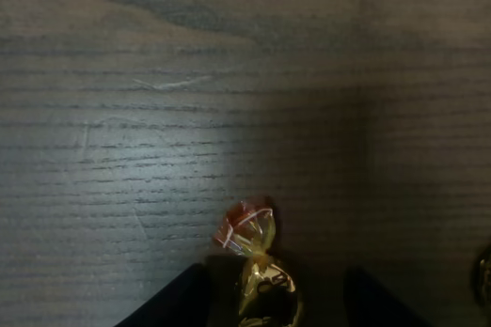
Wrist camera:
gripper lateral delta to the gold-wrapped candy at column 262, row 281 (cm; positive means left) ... +0.5
